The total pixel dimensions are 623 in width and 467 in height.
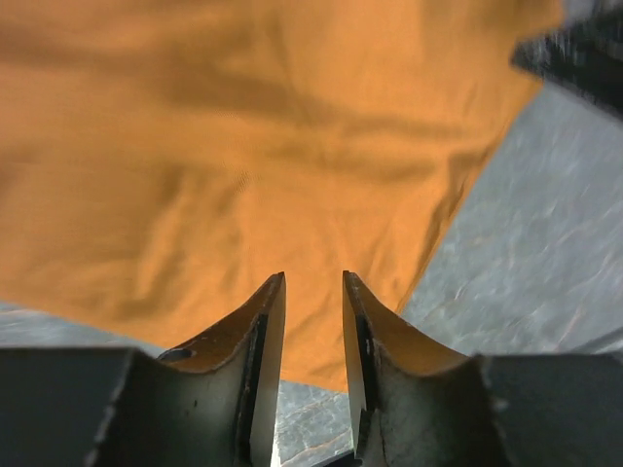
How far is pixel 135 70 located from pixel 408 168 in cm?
17.4

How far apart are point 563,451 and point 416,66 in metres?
0.252

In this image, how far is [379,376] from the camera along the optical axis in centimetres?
6.6

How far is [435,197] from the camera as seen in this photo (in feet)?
0.924

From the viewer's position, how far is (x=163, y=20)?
0.579 feet

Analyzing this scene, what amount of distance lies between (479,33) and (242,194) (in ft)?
0.643

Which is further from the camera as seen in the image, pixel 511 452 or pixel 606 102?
pixel 606 102

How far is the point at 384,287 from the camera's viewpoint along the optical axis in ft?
0.929

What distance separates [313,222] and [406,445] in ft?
0.619

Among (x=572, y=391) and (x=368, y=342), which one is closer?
(x=572, y=391)

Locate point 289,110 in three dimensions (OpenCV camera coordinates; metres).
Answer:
(-0.015, -0.071, 0.215)

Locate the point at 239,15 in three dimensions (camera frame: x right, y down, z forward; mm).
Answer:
(-39, -111, 190)

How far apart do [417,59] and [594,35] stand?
0.094 metres

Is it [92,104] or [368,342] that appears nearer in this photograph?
[368,342]

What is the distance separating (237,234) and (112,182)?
0.070m

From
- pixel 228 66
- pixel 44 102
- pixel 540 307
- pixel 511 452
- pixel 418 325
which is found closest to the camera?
pixel 511 452

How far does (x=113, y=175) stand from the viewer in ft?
0.607

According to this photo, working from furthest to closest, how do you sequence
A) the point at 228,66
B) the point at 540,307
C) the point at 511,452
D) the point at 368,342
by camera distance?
the point at 540,307 → the point at 228,66 → the point at 368,342 → the point at 511,452

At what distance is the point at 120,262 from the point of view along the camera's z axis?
0.197 metres

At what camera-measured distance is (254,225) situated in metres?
0.225

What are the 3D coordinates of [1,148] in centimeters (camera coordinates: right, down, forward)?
(-13.7, -3.8, 16.3)

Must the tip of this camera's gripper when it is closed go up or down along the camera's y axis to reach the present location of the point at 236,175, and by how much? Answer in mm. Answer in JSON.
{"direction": "up", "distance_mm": 52}

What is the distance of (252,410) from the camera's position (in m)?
0.078

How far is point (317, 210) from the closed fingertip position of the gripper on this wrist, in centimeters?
9.8

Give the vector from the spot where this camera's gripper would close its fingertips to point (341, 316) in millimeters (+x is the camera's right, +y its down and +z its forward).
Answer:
(19, 40, 124)

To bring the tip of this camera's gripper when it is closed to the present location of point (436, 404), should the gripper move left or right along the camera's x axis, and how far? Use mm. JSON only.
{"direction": "right", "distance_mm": 16}

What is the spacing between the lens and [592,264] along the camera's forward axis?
0.409 meters
